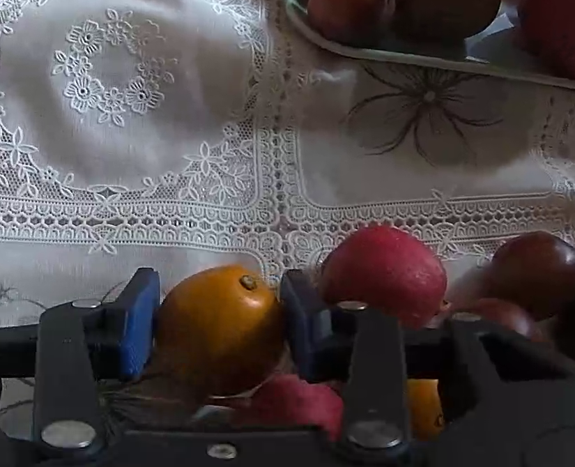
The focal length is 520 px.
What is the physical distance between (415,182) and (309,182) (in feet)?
0.15

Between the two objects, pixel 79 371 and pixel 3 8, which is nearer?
pixel 79 371

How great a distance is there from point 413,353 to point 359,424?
0.113ft

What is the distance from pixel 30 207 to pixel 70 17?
7.6cm

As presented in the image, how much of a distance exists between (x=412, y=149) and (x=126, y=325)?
0.502 ft

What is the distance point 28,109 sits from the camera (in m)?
0.17

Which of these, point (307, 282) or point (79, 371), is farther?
point (307, 282)

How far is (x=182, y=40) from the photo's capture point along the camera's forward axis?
0.19 meters

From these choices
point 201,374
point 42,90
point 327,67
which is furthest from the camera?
point 327,67

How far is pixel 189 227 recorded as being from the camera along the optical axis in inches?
7.26

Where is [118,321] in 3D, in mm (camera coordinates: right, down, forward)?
(-35, 19, 104)

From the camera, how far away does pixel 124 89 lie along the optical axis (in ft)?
0.61

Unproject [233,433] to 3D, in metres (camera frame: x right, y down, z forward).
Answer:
(-0.006, 0.027, 0.066)

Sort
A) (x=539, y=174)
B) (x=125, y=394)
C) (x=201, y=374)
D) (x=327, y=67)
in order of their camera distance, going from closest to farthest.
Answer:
(x=201, y=374)
(x=125, y=394)
(x=327, y=67)
(x=539, y=174)

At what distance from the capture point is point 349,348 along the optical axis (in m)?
0.10

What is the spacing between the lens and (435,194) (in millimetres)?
210

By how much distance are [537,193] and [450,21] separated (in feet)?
0.28

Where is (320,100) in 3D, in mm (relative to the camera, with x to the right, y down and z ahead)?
(14, -53, 206)

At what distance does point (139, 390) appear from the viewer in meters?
0.16

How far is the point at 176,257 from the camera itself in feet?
0.59

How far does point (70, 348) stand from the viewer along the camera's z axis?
0.08 metres

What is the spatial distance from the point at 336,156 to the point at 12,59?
136mm

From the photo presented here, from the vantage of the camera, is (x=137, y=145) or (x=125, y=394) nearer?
(x=125, y=394)
